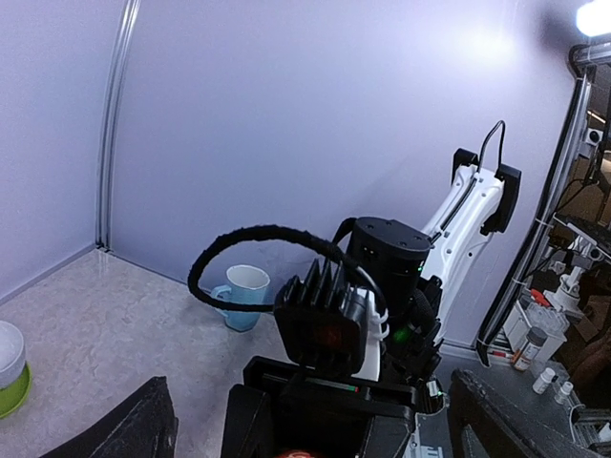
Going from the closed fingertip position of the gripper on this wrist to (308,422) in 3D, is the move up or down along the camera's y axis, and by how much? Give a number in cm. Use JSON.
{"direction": "down", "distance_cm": 5.1}

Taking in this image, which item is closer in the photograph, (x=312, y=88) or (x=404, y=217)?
(x=312, y=88)

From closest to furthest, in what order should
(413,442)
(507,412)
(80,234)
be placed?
(507,412), (413,442), (80,234)

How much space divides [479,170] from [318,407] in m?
0.330

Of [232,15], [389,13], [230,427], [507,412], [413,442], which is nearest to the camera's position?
[507,412]

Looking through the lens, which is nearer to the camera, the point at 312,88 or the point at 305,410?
the point at 305,410

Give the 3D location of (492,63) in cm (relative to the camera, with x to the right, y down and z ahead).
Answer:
(37.0, -33.1, 54.6)

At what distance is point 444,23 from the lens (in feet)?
1.767

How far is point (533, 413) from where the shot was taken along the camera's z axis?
532mm

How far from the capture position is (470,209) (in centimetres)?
33.7

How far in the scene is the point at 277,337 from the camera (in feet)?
2.110

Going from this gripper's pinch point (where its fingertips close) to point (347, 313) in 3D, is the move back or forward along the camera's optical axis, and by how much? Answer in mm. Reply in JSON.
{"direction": "forward", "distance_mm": 22}

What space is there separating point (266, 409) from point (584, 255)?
84.1 cm

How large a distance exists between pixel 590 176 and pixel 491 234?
0.768ft

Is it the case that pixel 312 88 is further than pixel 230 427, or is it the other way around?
pixel 312 88

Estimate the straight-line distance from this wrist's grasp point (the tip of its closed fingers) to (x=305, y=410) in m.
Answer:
0.074

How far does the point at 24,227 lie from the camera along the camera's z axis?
0.526 metres

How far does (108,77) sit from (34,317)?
55.4 centimetres

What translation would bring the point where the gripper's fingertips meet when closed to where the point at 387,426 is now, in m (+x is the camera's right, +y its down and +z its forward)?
(0.036, 0.041, 0.041)

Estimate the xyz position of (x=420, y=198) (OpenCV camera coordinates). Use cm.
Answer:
(23.2, -6.2, 66.0)

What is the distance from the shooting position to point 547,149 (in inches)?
22.74

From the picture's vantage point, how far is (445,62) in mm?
565

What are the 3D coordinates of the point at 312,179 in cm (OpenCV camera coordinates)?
(1.2, -10.1, 68.4)

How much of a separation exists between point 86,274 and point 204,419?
44.5 cm

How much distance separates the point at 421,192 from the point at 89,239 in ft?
2.691

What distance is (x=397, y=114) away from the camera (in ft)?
2.017

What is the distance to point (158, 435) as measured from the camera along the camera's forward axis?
0.081 metres
